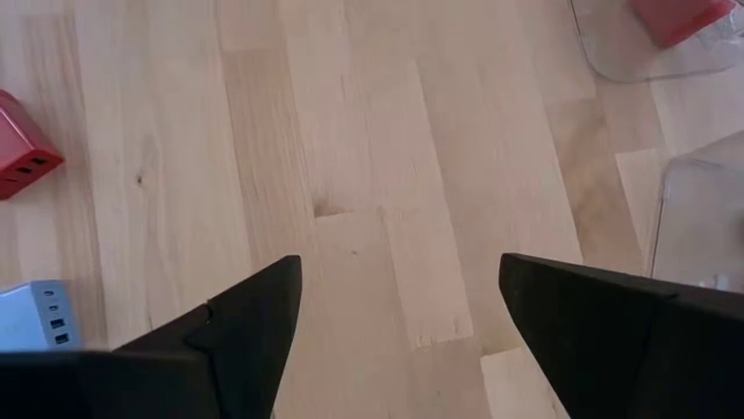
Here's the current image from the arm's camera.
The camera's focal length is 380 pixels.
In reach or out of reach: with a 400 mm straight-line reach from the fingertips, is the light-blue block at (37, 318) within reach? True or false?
true

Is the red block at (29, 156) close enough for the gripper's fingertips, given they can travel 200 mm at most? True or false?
false

